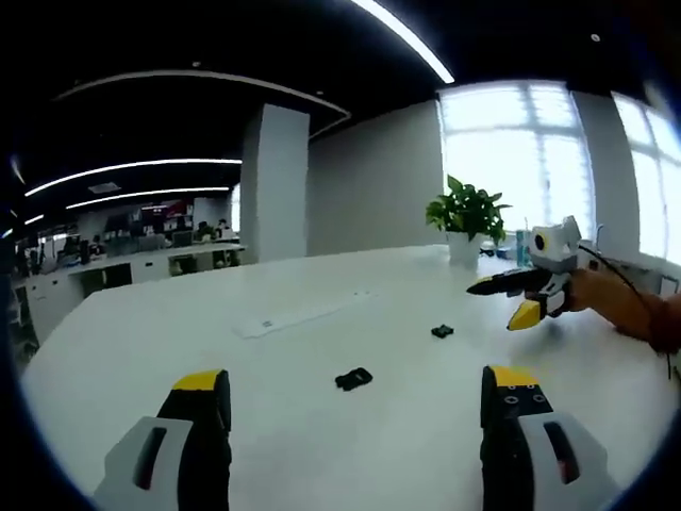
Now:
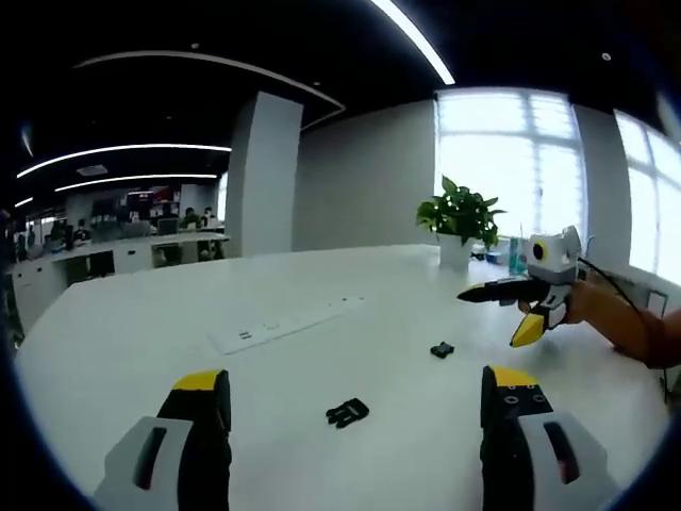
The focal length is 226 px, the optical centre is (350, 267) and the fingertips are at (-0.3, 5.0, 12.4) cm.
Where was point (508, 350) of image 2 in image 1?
[509, 334]
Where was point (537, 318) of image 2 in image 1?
[534, 304]
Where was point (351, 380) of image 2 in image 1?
[356, 356]
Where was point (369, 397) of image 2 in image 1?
[373, 368]
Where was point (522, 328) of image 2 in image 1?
[519, 313]
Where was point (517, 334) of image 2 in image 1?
[514, 319]
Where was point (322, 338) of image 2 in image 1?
[332, 324]
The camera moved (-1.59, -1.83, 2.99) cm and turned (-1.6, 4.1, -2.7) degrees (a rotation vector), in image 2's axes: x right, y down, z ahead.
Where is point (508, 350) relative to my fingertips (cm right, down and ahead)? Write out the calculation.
In image 1: (509, 334)
Lens distortion: too large to triangulate
Estimated depth ≈ 23.7 cm
Right of the camera ≈ 21.4 cm
Down from the camera ≈ 11.3 cm
Offset = (right, down, depth) − fingertips = (21.4, 11.3, 23.7) − (-0.3, 5.0, 12.4) = (21.7, 6.3, 11.3) cm
Between the fingers? no
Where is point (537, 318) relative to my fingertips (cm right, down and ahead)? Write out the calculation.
In image 1: (534, 304)
Lens distortion: too large to triangulate
Estimated depth ≈ 17.3 cm
Right of the camera ≈ 19.8 cm
Down from the camera ≈ 5.4 cm
Offset = (right, down, depth) − fingertips = (19.8, 5.4, 17.3) − (-0.3, 5.0, 12.4) = (20.1, 0.4, 4.9) cm
Between the fingers? no
